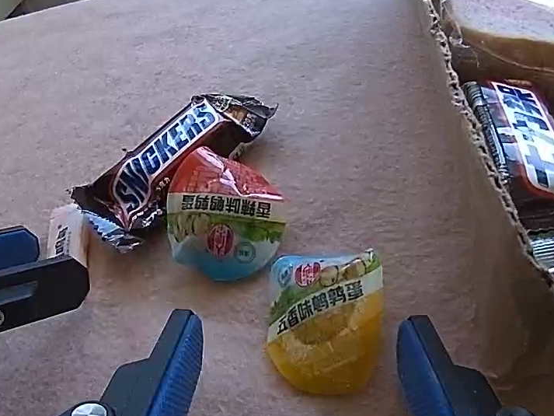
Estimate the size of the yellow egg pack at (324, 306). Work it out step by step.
Actual size ≈ 4.0 cm
Edges: (324, 256), (324, 395)
Size in pixels = 395 − 256 = 139 px
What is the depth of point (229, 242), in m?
0.152
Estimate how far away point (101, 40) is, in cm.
27.6
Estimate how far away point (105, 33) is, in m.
0.281
